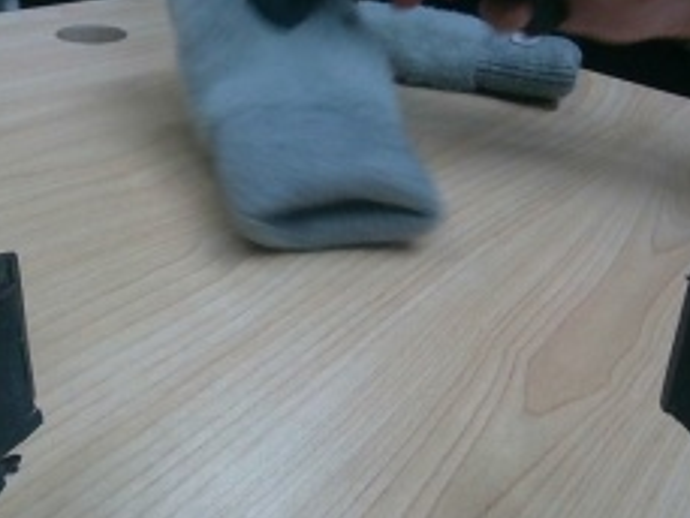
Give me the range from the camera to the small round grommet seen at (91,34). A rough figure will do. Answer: 456 millimetres.
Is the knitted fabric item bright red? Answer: No, it's greyish blue.
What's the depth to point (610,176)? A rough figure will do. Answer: 347 millimetres.
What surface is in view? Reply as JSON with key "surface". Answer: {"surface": "light wood-grain tabletop"}
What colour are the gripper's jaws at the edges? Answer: The gripper's jaws are black.
